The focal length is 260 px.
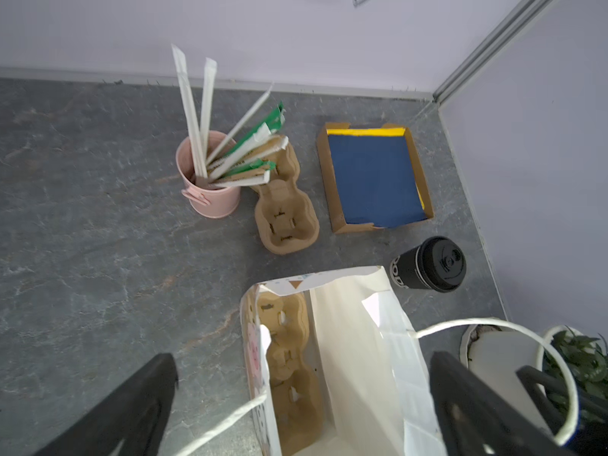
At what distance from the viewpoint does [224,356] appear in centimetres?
41.0

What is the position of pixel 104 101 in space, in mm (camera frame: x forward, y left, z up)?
(463, 372, 221)

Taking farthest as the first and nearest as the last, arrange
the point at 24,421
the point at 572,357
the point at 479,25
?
the point at 479,25
the point at 572,357
the point at 24,421

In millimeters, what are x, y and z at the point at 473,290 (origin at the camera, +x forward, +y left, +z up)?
(586, -377, -131)

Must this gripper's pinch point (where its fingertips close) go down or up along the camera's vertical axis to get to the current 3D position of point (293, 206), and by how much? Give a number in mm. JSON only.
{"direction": "up", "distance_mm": 88}

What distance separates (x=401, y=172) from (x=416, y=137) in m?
0.16

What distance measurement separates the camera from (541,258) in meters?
0.56

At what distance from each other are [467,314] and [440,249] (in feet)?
0.74

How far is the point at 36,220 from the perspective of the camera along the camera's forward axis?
385mm

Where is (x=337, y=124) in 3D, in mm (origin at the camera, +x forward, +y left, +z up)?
(536, -69, 204)

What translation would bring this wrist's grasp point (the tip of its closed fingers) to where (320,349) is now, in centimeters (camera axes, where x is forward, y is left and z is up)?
(34.0, -3.1, -14.2)

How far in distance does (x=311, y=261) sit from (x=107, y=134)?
1.412ft

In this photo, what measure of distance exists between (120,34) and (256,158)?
36.4 centimetres

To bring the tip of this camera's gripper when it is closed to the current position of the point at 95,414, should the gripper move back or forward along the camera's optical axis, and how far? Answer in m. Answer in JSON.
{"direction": "back", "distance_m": 0.030}

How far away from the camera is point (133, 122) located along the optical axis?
1.532 feet

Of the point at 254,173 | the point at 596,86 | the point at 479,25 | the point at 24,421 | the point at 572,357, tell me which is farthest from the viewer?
the point at 479,25

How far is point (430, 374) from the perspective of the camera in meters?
0.10

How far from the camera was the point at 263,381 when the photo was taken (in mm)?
185

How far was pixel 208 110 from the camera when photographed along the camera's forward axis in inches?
14.03

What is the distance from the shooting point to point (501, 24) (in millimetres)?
580

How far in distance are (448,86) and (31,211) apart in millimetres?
949

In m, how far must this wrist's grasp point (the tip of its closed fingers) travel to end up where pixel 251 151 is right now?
0.29

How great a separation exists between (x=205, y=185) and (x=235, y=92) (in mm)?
250

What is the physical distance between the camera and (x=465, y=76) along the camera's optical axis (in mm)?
672

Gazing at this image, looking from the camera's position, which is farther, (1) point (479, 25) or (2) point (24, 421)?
(1) point (479, 25)

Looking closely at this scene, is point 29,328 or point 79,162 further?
point 79,162

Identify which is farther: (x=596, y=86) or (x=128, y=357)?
(x=596, y=86)
